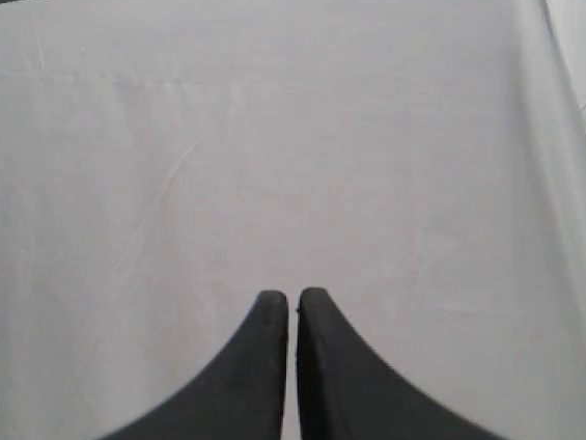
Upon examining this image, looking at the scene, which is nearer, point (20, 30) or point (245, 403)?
point (245, 403)

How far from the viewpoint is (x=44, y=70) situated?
89.4 cm

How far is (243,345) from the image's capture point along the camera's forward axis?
8.9cm

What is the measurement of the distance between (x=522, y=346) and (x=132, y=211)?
631 mm

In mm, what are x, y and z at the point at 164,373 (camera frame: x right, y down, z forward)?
(-194, 230, 774)

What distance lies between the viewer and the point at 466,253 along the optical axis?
79.8 cm

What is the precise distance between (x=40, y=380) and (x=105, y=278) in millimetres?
175

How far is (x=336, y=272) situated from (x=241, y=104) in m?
0.328

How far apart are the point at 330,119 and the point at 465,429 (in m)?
0.819

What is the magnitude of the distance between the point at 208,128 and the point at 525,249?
53.9 centimetres

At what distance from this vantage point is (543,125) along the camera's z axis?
2.763 ft

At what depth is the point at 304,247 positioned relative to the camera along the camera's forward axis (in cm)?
80.9

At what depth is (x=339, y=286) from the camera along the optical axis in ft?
2.603

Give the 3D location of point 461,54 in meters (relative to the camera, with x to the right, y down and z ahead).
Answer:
(0.285, -0.281, 0.876)

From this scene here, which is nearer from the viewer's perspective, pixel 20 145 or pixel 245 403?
pixel 245 403

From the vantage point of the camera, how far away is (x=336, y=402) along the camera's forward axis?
71mm

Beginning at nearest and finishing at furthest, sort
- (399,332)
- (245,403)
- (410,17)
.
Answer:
(245,403) < (399,332) < (410,17)

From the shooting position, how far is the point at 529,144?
0.835 metres

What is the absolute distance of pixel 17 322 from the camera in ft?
2.616

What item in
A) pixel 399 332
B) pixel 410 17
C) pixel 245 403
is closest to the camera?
pixel 245 403

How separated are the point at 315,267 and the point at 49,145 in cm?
49.7

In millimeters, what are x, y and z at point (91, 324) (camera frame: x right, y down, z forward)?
(-313, 162, 795)

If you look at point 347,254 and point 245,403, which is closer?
point 245,403
